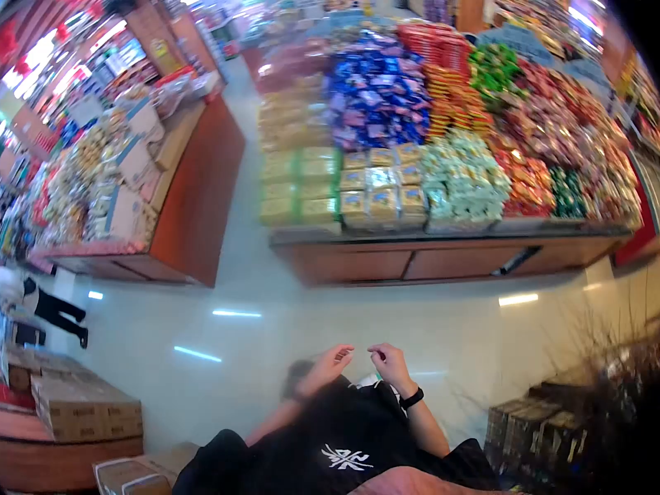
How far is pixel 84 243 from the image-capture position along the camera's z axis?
1045 mm

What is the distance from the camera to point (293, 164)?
0.802 meters

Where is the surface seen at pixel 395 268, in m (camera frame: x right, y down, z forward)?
(0.338, 0.109, 1.275)

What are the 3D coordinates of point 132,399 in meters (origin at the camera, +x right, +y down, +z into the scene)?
(-1.736, 1.393, 1.445)

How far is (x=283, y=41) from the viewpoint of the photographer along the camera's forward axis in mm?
829

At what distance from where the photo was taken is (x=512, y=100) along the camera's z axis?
2.403 ft

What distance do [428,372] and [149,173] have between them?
2.403m

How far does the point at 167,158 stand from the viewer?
1247mm

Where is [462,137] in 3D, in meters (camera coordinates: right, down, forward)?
(0.466, -0.374, 0.729)

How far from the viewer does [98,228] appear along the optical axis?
93.1 centimetres

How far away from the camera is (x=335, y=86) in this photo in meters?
0.750

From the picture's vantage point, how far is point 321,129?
2.701 feet

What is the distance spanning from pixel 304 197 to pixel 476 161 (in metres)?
0.582

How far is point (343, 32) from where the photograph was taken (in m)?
0.797

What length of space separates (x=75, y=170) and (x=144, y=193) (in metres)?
0.536

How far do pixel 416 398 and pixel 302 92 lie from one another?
100.0 cm
